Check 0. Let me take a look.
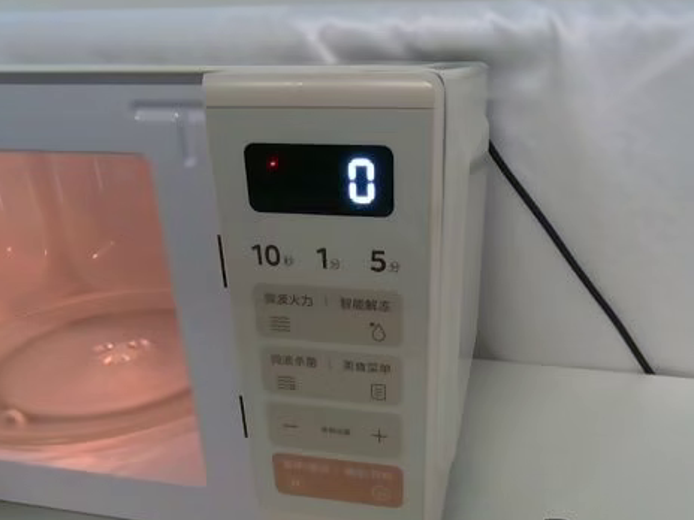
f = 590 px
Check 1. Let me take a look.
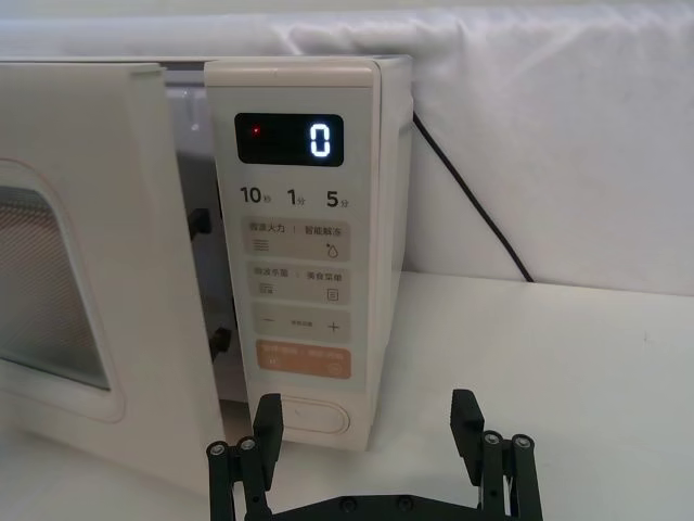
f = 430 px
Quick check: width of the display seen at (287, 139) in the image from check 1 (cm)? 2.3 centimetres wide.
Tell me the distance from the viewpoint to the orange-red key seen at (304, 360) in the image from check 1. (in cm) About 25.8 centimetres from the camera.
